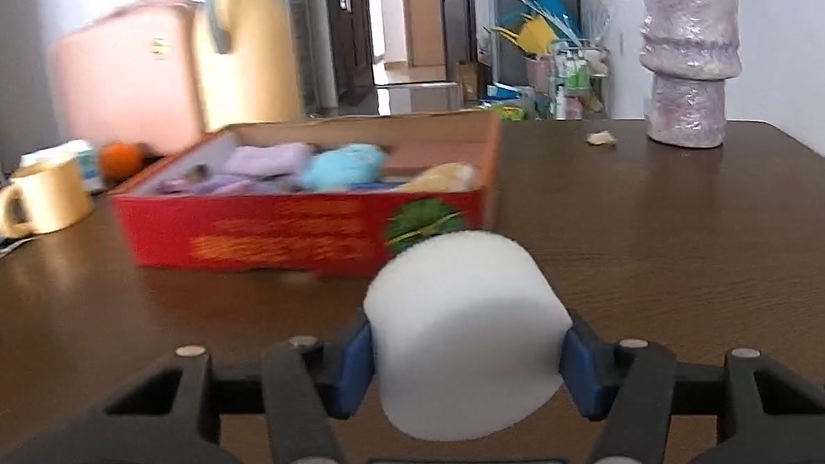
If a flash went off at the camera, which object would its light reach last, the white soft puff or the yellow mug?
the yellow mug
If you stood opposite the camera facing the lens, which side is the yellow mug on, right or left?
right
If the image were flipped top to bottom before planning, on which side, right or left, would the yellow mug appear?
left
